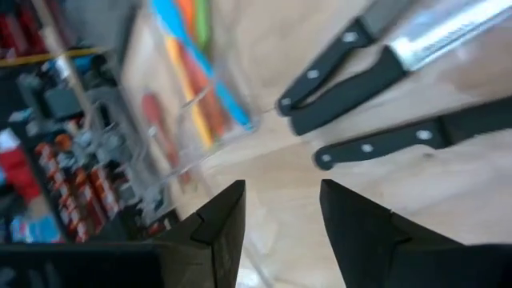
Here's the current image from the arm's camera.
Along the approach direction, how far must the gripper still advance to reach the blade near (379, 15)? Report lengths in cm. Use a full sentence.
For the fingertips to be even with the blade near (379, 15), the arm must advance 8.2 centimeters.
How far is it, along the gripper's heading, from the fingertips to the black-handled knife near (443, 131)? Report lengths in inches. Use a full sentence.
The approach-axis offset between the TCP and the black-handled knife near (443, 131) is 1.9 inches.
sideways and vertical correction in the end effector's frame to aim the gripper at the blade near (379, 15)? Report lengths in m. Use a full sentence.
In the tool frame, pointing the fingers straight at the blade near (379, 15) calls for a shift of 0.066 meters right and 0.076 meters up.
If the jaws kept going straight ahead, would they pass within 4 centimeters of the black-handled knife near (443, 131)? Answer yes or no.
No.
